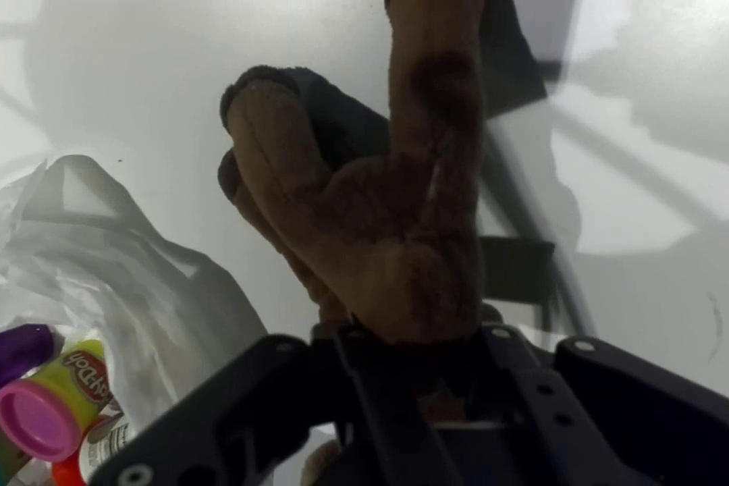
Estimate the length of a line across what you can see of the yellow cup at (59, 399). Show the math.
Real size ~ 4.3 cm
Edges: (41, 368), (82, 438)
Size in pixels = sqrt((82 - 41)**2 + (438 - 368)**2) = 81 px
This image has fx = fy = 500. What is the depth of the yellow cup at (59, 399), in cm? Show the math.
Depth = focal length * real size / size in pixels = 500 * 4.3 / 81 = 26.5 cm
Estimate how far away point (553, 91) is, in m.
0.18
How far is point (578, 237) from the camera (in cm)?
19.7
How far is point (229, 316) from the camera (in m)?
0.25
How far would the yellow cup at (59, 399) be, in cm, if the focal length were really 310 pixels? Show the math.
Depth = focal length * real size / size in pixels = 310 * 4.3 / 81 = 16.5 cm
